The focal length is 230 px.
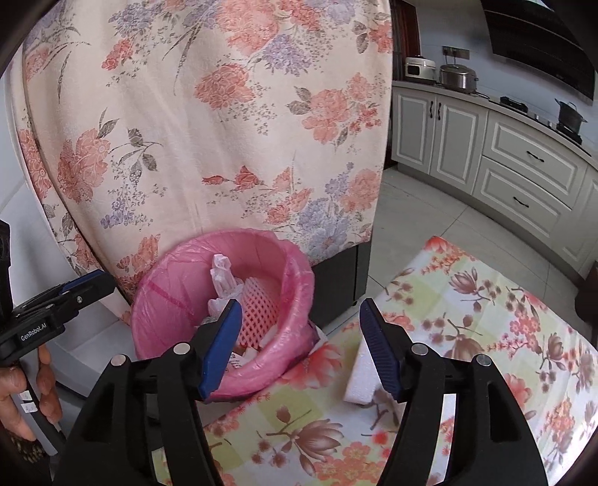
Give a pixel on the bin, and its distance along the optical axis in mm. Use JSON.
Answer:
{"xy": [157, 299], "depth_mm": 300}

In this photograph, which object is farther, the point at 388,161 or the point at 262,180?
the point at 388,161

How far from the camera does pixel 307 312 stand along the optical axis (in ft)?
0.795

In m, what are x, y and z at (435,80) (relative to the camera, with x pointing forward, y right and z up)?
(1.208, 1.050, 1.302)

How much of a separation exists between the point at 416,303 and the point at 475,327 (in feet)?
0.331

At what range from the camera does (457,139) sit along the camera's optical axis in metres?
1.154

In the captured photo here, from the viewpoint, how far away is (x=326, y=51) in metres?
0.298

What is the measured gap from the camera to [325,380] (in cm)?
23.6

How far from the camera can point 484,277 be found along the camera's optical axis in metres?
0.286

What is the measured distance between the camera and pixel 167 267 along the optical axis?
0.314 meters

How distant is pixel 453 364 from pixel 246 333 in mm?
291

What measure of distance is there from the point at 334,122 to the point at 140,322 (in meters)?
0.471

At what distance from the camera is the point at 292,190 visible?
42.8 centimetres

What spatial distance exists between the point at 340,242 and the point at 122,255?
0.498 m

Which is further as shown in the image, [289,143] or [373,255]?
[373,255]

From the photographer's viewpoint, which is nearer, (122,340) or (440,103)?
(122,340)

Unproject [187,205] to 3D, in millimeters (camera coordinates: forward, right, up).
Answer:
(339, -184, 68)

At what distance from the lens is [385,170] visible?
72.80 inches
